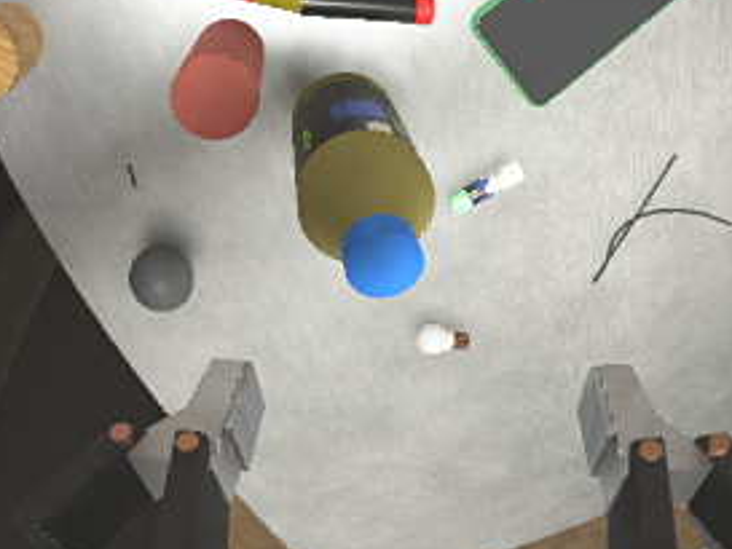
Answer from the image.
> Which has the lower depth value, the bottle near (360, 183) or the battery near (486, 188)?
Going with the bottle.
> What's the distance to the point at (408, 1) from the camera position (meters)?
Estimated at 0.270 m.
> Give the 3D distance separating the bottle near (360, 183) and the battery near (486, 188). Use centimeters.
15.3 cm
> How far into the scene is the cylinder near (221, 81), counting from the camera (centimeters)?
Somewhere near 22.4 cm.
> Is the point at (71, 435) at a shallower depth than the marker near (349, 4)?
Nope.
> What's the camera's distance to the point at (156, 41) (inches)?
The camera is 11.0 in from the point at (156, 41).
